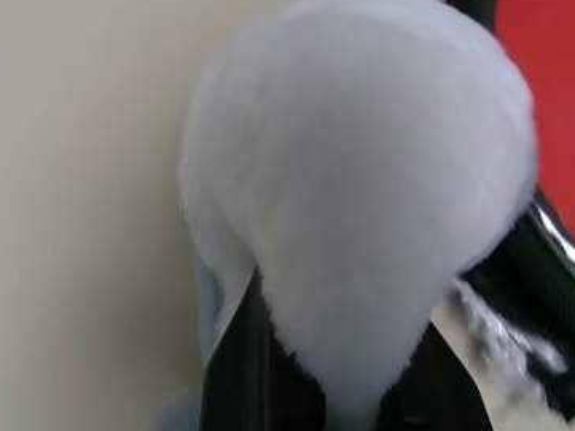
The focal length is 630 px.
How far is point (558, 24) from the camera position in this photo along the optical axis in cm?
16.9

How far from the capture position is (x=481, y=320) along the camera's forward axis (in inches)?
6.55

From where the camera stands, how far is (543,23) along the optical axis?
0.556 feet

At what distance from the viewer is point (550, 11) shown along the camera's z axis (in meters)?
0.170

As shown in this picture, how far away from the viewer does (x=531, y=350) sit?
16.3 centimetres

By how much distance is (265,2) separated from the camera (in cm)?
17.3

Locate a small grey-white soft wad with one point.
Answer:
[368,159]

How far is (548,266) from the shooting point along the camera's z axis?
15.8 centimetres

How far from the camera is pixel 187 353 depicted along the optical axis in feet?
0.509

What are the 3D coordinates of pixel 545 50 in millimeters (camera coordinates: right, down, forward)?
(68, -43, 168)

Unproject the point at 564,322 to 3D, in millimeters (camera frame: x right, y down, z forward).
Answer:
(69, 27, 158)
